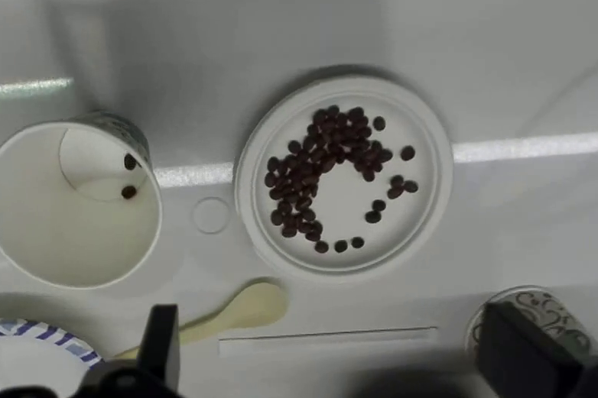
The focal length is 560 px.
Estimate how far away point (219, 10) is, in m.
0.348
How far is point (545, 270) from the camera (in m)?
0.430
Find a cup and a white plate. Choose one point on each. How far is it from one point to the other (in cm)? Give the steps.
Cup: at (70, 192), depth ≈ 37.7 cm
White plate: at (396, 236), depth ≈ 41.3 cm
Difference in the image plane ≈ 23.2 cm
Depth difference = 41.3 - 37.7 = 3.6 cm
Straight-line distance = √(difference in the image plane² + depth difference²) = √(23.2² + 3.6²) = 23.5 cm
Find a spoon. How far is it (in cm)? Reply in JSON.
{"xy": [257, 306], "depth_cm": 42.9}
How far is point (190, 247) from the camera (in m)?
0.412
